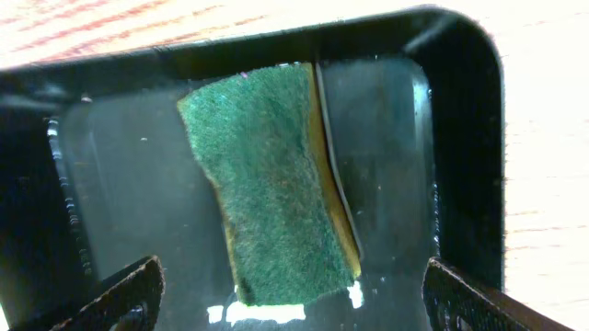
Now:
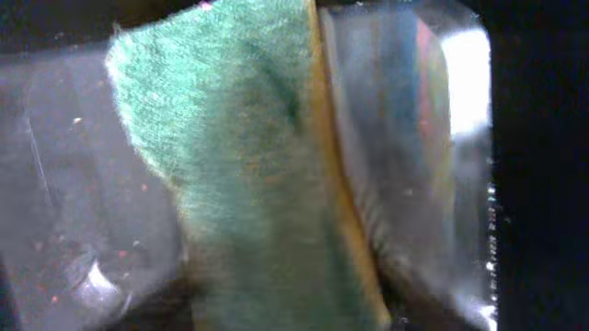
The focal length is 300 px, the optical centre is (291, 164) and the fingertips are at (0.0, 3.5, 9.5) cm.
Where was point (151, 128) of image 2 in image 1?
[207, 149]
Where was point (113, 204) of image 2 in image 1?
[169, 198]
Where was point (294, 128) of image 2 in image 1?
[299, 149]
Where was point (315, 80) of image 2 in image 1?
[311, 116]
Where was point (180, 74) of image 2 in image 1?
[227, 116]
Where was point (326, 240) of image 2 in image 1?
[319, 221]
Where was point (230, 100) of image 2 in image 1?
[258, 134]
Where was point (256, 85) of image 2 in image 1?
[275, 125]
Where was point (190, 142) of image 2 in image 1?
[230, 158]
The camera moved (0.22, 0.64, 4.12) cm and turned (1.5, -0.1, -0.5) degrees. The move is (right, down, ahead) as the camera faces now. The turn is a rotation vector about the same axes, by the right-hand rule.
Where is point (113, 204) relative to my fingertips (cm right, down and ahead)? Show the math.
Same point in image 1: (169, 198)
Lens distortion: small
With the camera's turn undone = (169, 198) rotated by (-1.5, 0.1, 0.5) degrees = (169, 205)
Shift in x = 169 − 113 = 56 px
Pixels from centre = 169 − 291 = -122 px
Depth = (focal length × move right − pixels from centre × move ahead) / shift = (300 × 0.22 − (-122) × 4.12) / 56 = (66 − (-502.64)) / 56 = 568.64 / 56 = 10.2 cm
Right of the camera = (x − centre x) × depth / focal length = (113 − 291) × 10.2 / 300 = -6.1 cm
Down from the camera = (y − centre y) × depth / focal length = (204 − 164) × 10.2 / 300 = 1.4 cm
Offset = (right, down, depth) − fingertips = (-6.1, 1.4, 10.2) − (0.0, 3.5, 9.5) = (-6.1, -2.1, 0.7) cm
Would the fingertips close on that exact spot? no
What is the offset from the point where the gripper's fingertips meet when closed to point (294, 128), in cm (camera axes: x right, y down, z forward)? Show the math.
Same point in image 1: (299, 149)
Lens distortion: small
With the camera's turn undone = (299, 149) rotated by (-1.5, 0.1, 0.5) degrees = (300, 157)
Shift in y = 157 − 128 = 29 px
Pixels from centre = 157 − 164 = -7 px
Depth = (focal length × move down − pixels from centre × move ahead) / shift = (300 × 0.64 − (-7) × 4.12) / 29 = (192 − (-28.84)) / 29 = 220.84 / 29 = 7.6 cm
Right of the camera = (x − centre x) × depth / focal length = (294 − 291) × 7.6 / 300 = 0.1 cm
Down from the camera = (y − centre y) × depth / focal length = (128 − 164) × 7.6 / 300 = -0.9 cm
Offset = (right, down, depth) − fingertips = (0.1, -0.9, 7.6) − (0.0, 3.5, 9.5) = (0.1, -4.4, -1.9) cm
Would the fingertips close on that exact spot? no
